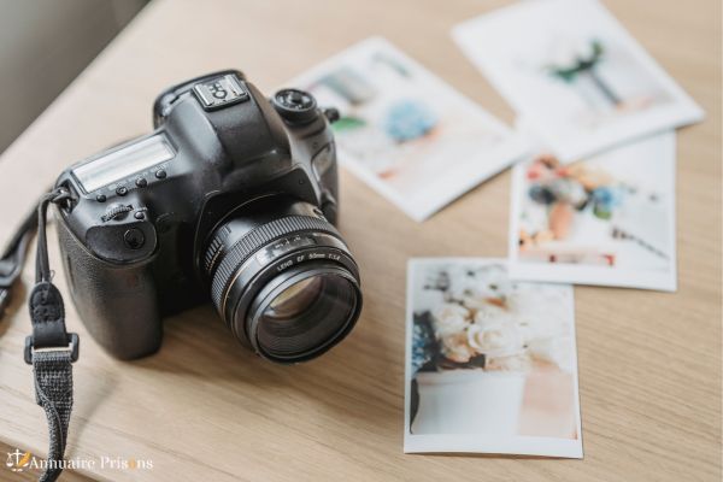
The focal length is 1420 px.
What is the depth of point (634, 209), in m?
0.79
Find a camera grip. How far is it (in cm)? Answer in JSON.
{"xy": [112, 299], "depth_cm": 68.0}
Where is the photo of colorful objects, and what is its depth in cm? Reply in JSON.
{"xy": [598, 217], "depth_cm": 79.0}
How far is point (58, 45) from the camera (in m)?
1.04
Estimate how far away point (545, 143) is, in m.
0.83
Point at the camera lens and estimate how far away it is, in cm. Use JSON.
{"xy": [283, 280], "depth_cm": 66.0}
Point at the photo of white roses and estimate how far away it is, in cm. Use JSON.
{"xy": [488, 362], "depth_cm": 72.7}
